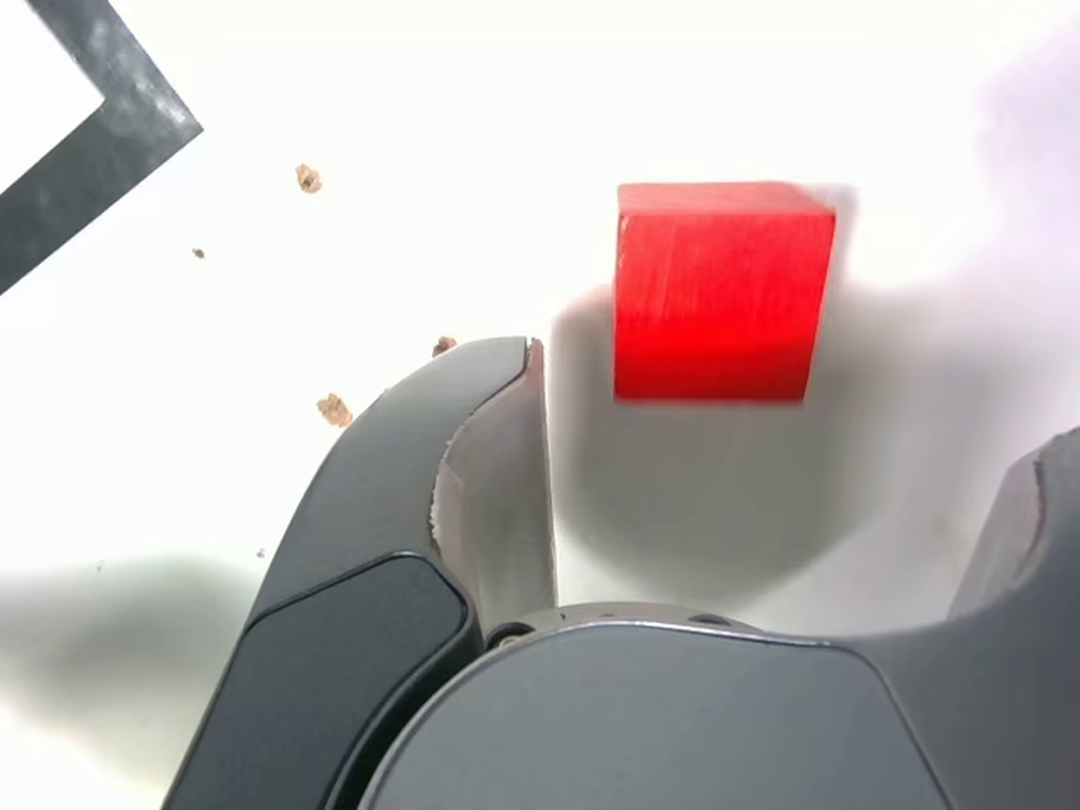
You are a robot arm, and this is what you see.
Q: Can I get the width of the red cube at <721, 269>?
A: around 43 mm
